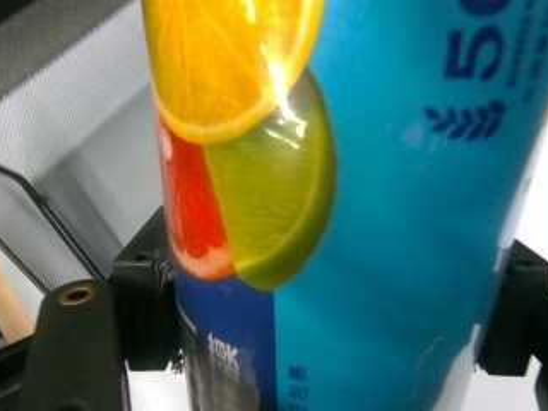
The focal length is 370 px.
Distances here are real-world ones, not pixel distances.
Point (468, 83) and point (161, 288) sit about six centimetres from each other.
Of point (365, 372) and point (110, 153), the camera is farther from point (110, 153).
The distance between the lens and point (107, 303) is seven centimetres.
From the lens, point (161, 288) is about seven centimetres away.
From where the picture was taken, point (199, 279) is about six centimetres away.
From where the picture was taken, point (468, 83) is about four centimetres away.
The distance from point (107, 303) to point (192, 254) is two centimetres.
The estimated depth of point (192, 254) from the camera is six centimetres.
